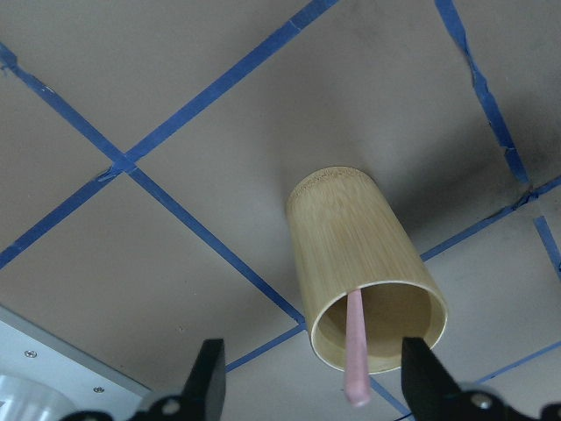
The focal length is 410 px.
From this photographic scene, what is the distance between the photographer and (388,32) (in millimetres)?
264

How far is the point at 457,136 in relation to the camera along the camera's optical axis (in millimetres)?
311

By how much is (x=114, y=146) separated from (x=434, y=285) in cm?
23.1

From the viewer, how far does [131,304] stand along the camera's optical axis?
1.215ft

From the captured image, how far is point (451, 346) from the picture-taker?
454mm

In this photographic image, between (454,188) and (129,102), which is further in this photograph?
(454,188)

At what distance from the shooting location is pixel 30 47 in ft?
0.810

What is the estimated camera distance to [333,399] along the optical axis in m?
0.488

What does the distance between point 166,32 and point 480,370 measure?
494 mm

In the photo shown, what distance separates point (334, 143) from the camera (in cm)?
30.4

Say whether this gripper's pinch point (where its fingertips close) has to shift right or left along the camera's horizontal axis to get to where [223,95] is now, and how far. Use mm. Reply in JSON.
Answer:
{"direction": "left", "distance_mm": 53}

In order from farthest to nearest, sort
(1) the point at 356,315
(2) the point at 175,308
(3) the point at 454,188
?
(2) the point at 175,308, (3) the point at 454,188, (1) the point at 356,315

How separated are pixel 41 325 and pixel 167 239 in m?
0.159

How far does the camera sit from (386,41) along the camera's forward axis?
10.50 inches

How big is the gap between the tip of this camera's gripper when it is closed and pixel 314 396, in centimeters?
35.9

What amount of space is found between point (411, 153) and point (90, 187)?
0.803ft

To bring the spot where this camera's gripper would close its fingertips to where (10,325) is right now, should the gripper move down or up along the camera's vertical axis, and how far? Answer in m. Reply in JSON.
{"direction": "down", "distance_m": 0.045}

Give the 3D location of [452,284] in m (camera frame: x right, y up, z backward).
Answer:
(0.165, -0.076, -0.399)

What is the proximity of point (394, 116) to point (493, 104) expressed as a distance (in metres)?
0.075

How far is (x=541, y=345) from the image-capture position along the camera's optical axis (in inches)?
18.55

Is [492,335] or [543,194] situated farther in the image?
[492,335]

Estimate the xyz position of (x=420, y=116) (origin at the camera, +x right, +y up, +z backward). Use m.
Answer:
(0.099, 0.068, -0.298)

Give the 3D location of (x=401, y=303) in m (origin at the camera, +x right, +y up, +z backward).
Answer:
(0.078, -0.064, -0.272)

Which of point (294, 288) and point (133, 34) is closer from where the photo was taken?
point (133, 34)

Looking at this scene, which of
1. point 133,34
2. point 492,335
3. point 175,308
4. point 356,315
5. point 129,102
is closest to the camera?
point 356,315

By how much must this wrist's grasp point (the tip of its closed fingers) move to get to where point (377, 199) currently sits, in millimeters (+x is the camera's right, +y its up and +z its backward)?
(54, 66, -128)

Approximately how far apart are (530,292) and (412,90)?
0.888 ft
